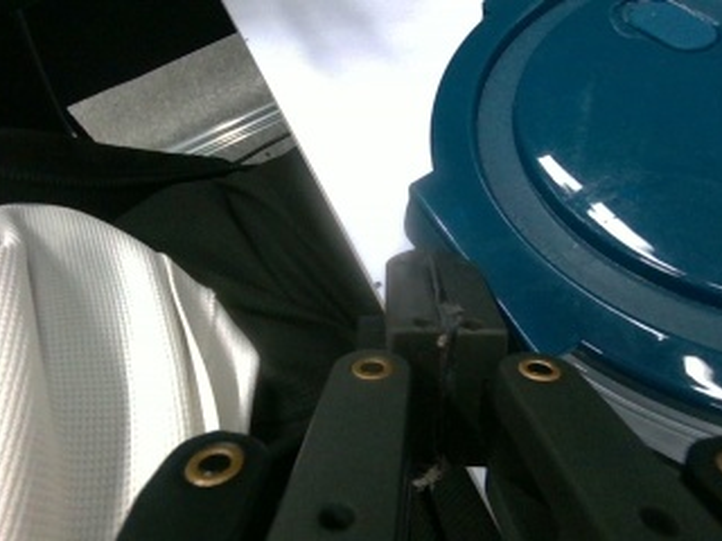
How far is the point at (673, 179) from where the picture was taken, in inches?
3.9

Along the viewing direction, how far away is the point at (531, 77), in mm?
139

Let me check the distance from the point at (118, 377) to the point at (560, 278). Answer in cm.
16.5

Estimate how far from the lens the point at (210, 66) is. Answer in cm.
146.8

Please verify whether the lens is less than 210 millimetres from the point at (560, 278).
Yes

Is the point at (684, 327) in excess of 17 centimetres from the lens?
No

